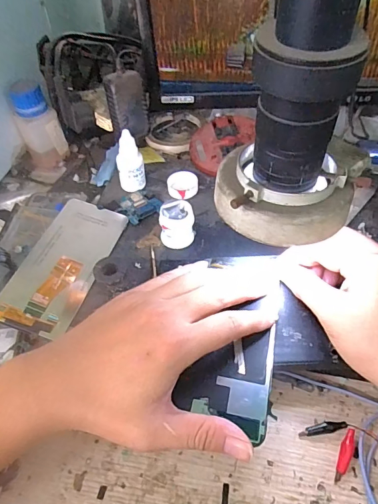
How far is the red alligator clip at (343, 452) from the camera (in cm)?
29.7
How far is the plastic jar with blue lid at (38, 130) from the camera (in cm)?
50.3
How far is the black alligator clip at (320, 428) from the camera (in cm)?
31.0
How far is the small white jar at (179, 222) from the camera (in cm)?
40.4
